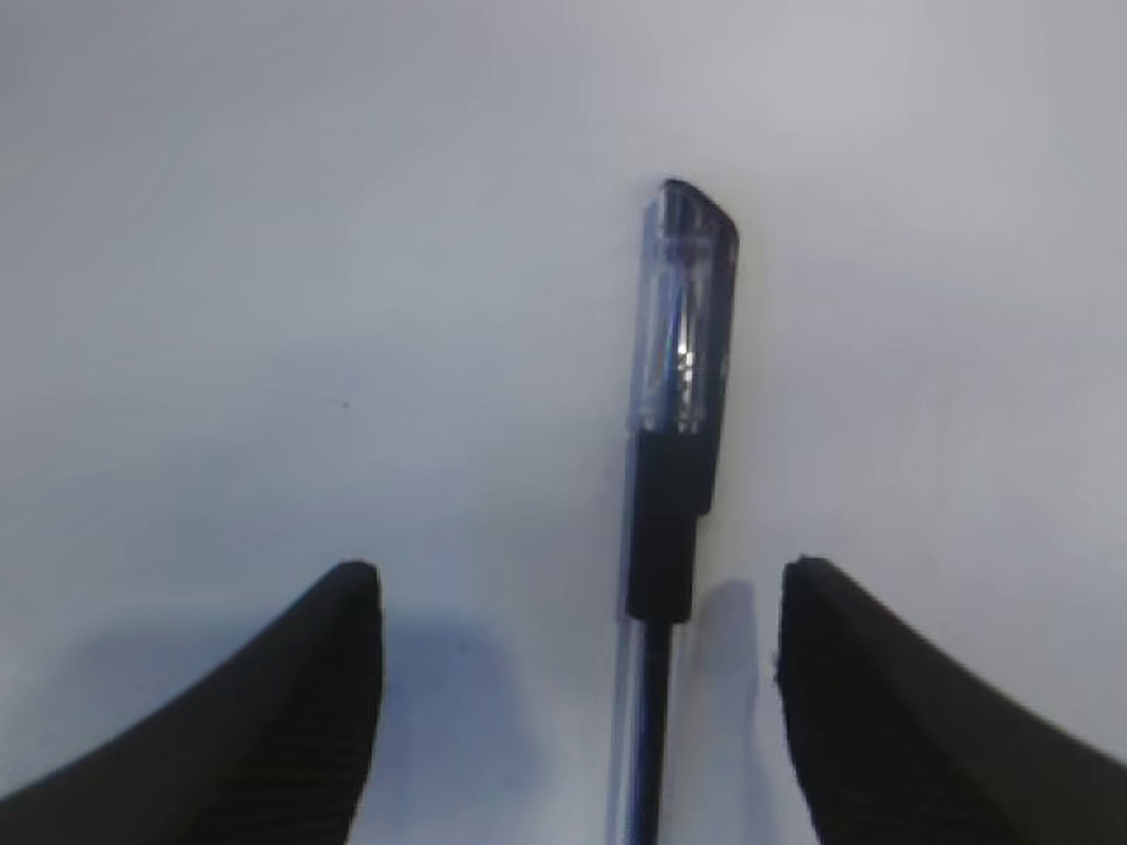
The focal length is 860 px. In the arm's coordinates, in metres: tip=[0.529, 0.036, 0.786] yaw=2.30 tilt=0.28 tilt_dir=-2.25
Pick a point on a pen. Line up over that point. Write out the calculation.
Pen: at (668, 529)
Spot straight below the gripper: (585, 579)
Offset right in the image ≈ 0.013 m
Offset up in the image ≈ 0.010 m
Image right, in the arm's axes = (cos(yaw), sin(yaw)) = (cos(2.30), sin(2.30)) = (-0.666, 0.746)
Image up, in the arm's axes = (-sin(yaw), cos(yaw)) = (-0.746, -0.666)
Move = offset right × image right + offset up × image up = 0.013 × (-0.666, 0.746) + 0.010 × (-0.746, -0.666) = (-0.016, 0.003) m
Goal = tip + move = (0.529, 0.036) + (-0.016, 0.003) = (0.513, 0.039) m
Distance to move = √((-0.016)² + 0.003²) = 0.016 m
Lined up to begin with (within 0.02 m)? 0.016 < 0.02, so yes
